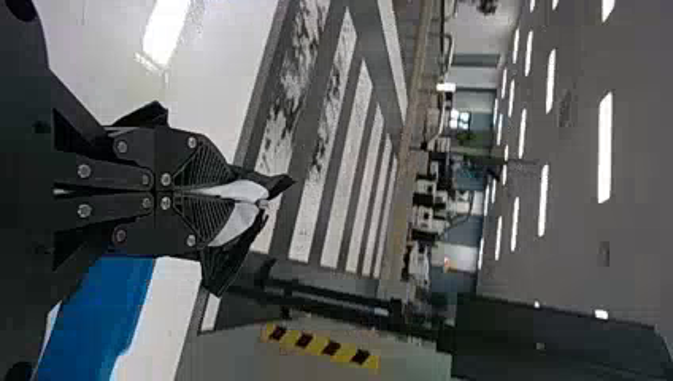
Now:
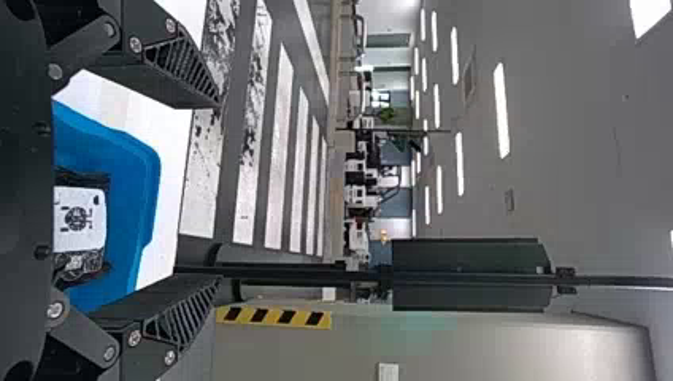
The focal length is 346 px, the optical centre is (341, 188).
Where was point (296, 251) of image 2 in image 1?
[352, 271]
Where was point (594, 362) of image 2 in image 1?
out of view
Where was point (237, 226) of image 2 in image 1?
[295, 241]
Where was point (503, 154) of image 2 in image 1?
[602, 198]
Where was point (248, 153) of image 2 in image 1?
[315, 168]
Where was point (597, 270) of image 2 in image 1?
out of view
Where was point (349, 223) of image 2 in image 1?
[411, 245]
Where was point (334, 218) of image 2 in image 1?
[395, 239]
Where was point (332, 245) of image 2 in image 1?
[390, 266]
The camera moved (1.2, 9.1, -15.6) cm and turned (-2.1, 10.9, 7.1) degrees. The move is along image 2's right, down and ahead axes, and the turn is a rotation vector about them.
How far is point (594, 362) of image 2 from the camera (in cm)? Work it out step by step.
Match in image 1: out of view, so can't triangulate
Depth ≈ 201.0 cm
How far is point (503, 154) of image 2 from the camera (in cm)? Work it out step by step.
Match in image 1: (602, 198)
Lens distortion: small
Corrected for the turn = (602, 198) rotated by (2.1, -10.9, -7.1) degrees = (510, 160)
Shift in x = 510 - 503 = 7 px, too small to triangulate
Depth ≈ 442.3 cm
